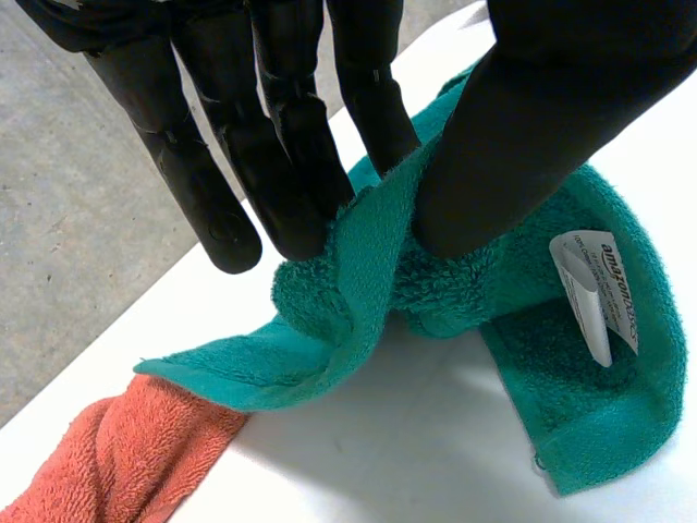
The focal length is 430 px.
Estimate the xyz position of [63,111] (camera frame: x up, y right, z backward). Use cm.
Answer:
(20.0, -37.2, -55.1)

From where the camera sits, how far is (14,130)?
526 millimetres

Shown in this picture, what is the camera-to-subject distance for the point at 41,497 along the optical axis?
0.203 metres

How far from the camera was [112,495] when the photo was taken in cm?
21.7

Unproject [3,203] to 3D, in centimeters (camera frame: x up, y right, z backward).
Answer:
(7.7, -42.9, -52.6)

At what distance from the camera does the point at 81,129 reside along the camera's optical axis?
56.3 cm

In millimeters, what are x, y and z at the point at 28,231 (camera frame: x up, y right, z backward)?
(43, -411, -542)

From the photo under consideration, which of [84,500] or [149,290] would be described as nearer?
[84,500]

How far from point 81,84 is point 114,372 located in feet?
1.251

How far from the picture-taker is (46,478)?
213 millimetres

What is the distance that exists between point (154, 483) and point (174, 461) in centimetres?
1.4

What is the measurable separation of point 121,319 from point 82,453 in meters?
0.400

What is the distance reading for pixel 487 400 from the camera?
6.78 inches

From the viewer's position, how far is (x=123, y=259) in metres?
0.606

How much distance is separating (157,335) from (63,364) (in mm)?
204

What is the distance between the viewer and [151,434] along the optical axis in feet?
0.745

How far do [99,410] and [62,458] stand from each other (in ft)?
0.163

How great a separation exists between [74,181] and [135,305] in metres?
0.184

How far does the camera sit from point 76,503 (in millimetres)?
203

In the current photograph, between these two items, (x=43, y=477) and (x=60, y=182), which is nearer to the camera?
(x=43, y=477)

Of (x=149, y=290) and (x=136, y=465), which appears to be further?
(x=149, y=290)
